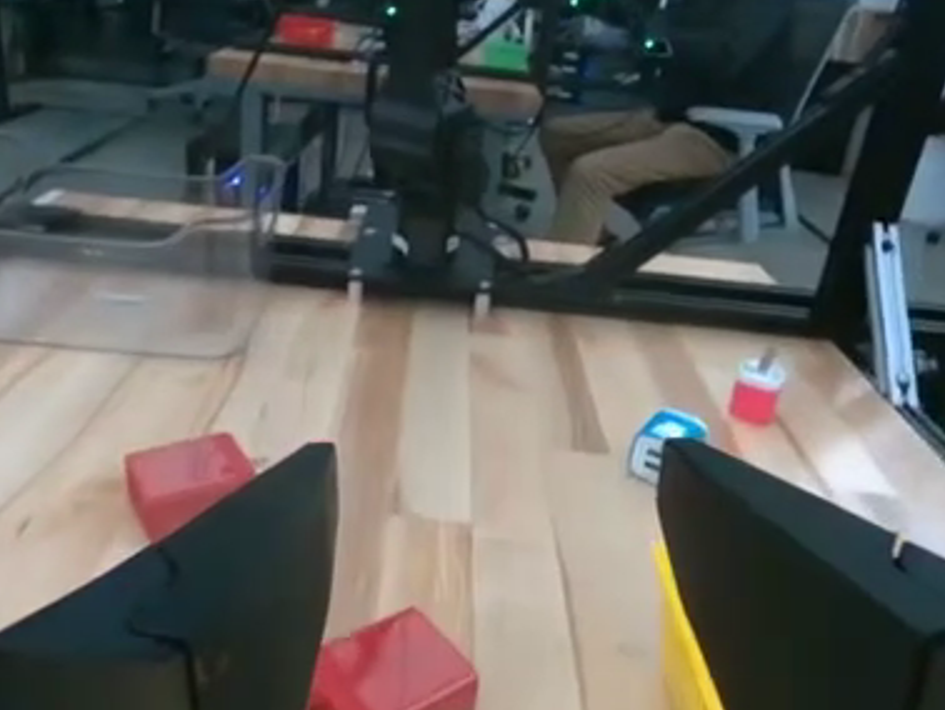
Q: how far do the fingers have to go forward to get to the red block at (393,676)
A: ~0.15m
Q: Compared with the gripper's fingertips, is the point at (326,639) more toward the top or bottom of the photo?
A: bottom
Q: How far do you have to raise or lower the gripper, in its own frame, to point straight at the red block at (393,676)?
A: down by 0.17m
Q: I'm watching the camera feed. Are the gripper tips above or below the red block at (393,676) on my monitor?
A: above
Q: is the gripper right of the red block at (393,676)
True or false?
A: true
